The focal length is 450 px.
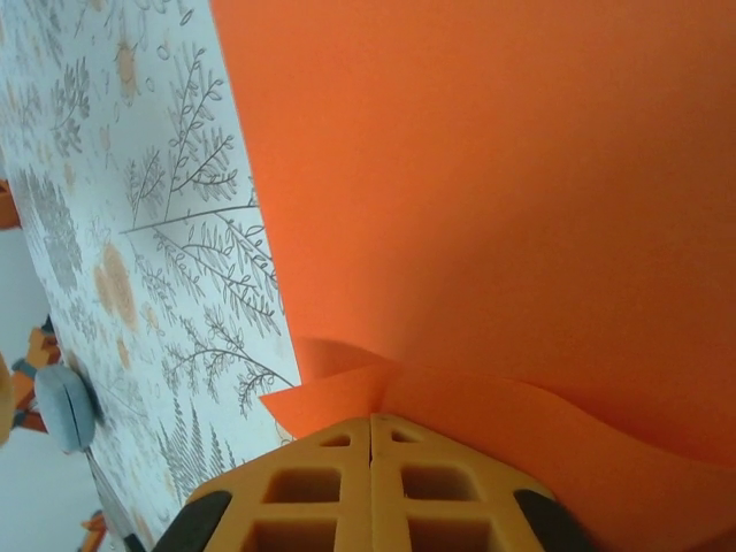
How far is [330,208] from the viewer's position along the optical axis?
0.284ft

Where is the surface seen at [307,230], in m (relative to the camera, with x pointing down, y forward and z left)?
(-0.009, 0.094, 0.013)

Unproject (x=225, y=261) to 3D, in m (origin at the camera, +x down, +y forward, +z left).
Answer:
(-0.004, 0.129, 0.041)

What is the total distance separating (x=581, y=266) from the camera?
55 mm

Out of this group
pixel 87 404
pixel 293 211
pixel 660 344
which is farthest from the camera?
pixel 87 404

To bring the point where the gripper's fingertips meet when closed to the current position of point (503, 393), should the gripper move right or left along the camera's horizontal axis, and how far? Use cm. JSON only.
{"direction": "right", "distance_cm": 2.0}

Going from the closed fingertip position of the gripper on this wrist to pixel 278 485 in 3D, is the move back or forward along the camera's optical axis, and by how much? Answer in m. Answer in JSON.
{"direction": "back", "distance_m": 0.024}

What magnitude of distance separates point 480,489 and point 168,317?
6.02 inches

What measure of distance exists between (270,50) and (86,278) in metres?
0.263

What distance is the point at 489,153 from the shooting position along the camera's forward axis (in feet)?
0.198

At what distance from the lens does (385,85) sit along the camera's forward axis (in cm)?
7.0

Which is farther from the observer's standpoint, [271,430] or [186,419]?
[186,419]

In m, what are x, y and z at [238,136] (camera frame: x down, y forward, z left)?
(-0.033, 0.107, 0.031)

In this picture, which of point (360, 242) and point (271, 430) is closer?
point (360, 242)

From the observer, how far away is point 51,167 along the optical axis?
11.28 inches

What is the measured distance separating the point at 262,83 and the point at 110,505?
61.4 cm

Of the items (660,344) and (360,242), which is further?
(360,242)

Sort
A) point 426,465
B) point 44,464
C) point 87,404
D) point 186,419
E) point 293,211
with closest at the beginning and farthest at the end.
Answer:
point 426,465 → point 293,211 → point 186,419 → point 87,404 → point 44,464

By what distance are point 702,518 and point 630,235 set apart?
33mm

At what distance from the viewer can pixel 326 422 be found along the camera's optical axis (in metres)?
0.104

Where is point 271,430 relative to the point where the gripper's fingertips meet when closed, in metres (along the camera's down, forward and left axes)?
(0.012, 0.042, 0.030)

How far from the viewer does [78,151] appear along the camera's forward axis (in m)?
0.223

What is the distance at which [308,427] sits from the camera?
0.109 metres

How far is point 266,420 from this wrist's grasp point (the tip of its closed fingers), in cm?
5.4

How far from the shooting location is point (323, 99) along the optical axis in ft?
0.263

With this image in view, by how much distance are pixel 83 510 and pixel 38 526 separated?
4.9 centimetres

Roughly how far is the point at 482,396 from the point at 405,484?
19mm
